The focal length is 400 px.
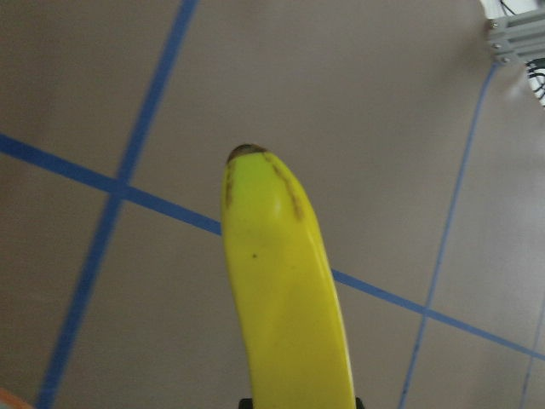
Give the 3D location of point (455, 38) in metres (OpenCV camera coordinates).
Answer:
(0.235, -0.216, 0.508)

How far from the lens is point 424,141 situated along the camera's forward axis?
1.613ft

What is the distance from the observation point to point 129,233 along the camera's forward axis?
0.28 m

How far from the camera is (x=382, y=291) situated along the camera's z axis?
1.550 ft

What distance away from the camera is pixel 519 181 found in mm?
679

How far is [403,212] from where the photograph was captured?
0.48 meters

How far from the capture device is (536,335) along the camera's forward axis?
2.666 feet

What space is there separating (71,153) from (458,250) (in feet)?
1.71

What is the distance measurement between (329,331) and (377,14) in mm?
388

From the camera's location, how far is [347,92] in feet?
1.31

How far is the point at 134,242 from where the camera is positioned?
0.935 feet

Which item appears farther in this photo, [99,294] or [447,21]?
[447,21]

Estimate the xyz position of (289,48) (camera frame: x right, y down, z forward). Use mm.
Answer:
(15, -140, 349)

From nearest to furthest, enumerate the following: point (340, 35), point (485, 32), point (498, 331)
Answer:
1. point (340, 35)
2. point (485, 32)
3. point (498, 331)

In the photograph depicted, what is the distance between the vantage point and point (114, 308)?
28.0cm

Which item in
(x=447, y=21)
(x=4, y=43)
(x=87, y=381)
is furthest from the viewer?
(x=447, y=21)

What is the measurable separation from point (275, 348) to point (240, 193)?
0.05 m

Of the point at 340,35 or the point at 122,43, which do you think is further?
the point at 340,35

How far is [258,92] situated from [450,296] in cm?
42.9

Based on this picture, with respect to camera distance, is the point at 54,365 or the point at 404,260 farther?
the point at 404,260

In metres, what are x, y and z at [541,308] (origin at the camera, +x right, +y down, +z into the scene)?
(0.552, 0.210, 0.809)

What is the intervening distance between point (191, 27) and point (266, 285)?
237 mm

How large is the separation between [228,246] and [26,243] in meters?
0.17
